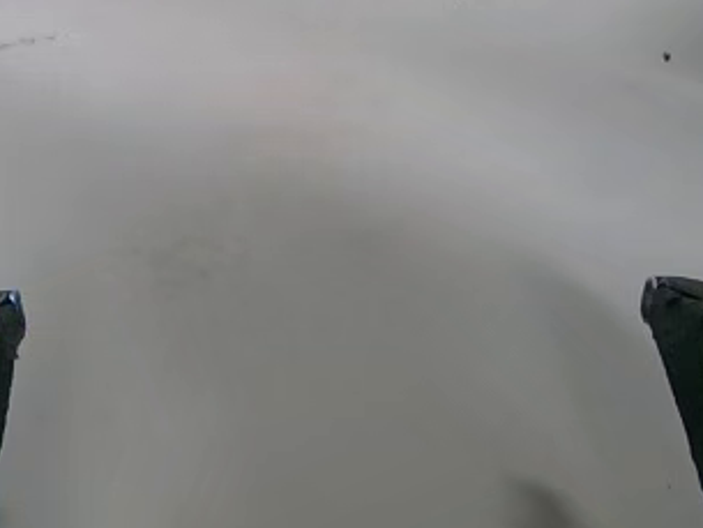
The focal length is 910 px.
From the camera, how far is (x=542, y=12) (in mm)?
213

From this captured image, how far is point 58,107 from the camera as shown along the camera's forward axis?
18.5 cm

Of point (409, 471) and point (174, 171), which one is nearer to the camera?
point (409, 471)

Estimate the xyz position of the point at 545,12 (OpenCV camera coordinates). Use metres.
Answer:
(0.044, -0.057, 0.213)

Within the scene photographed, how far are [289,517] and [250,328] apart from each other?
0.04m

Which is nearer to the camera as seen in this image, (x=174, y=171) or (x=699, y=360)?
(x=699, y=360)

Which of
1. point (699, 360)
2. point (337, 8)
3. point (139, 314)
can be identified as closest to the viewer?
point (699, 360)

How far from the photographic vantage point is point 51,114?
0.600 feet

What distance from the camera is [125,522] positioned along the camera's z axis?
0.12 metres

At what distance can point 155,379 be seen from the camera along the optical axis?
136mm

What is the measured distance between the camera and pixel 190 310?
5.77 inches

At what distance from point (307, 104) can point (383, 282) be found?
0.05 m

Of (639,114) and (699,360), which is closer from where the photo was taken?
(699,360)

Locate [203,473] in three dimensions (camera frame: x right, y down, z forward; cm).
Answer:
(-2.0, 2.9, 12.4)

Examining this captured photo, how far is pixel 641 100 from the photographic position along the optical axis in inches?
7.44

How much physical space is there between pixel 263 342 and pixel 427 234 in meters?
0.04

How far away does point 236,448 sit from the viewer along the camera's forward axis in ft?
0.42

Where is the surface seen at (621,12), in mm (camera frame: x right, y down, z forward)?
(61, -57, 214)

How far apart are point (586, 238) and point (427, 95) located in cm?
5.0

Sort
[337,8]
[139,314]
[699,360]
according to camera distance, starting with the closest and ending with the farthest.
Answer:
[699,360] → [139,314] → [337,8]

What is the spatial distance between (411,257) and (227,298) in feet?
0.10

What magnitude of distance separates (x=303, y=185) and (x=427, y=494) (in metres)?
0.07

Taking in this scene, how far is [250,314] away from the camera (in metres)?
0.15
